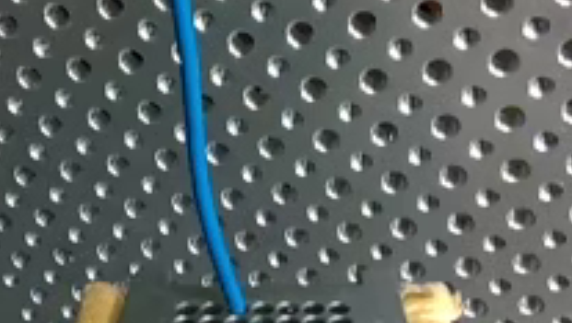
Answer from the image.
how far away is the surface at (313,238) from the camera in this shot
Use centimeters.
31.2 centimeters

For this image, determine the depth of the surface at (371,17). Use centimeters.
26.4 centimeters

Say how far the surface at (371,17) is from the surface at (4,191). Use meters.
0.161 meters

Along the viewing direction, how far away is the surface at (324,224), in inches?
12.1 inches

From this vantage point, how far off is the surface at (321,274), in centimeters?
32.1 centimeters

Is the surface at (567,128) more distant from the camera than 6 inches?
yes

